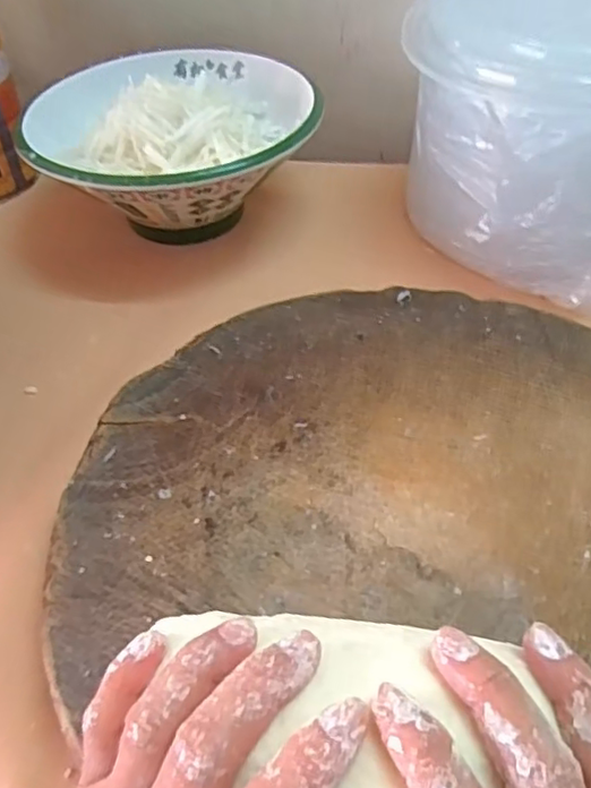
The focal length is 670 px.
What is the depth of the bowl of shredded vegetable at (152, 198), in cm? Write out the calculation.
Endpoints: (16, 131), (315, 131)
Real size ~ 25.2 cm
Apparent size = 315 - 16 = 299 px
Distance from the camera = focal length * real size / apparent size = 670 * 25.2 / 299 = 56.5 cm
